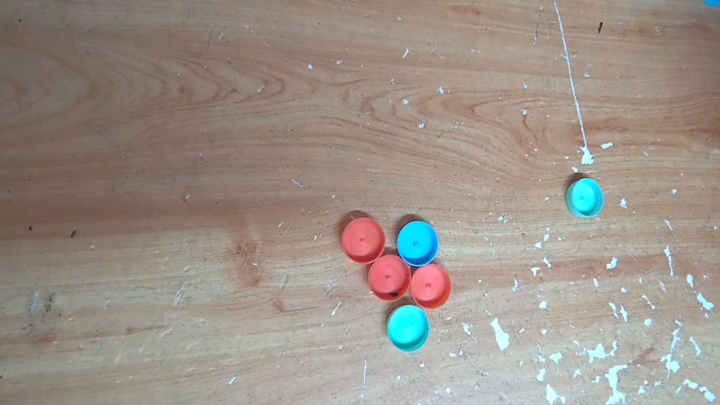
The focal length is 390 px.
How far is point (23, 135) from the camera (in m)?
0.21
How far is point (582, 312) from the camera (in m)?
0.28
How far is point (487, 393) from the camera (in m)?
0.26
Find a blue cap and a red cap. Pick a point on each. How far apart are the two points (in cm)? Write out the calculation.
Blue cap: at (418, 244), depth ≈ 25.1 cm
Red cap: at (364, 236), depth ≈ 24.3 cm
Offset across the image ≈ 3.4 cm
Depth offset = 25.1 − 24.3 = 0.8 cm
Straight-line distance = √(offset across the image² + depth offset²) = √(3.4² + 0.8²) = 3.5 cm
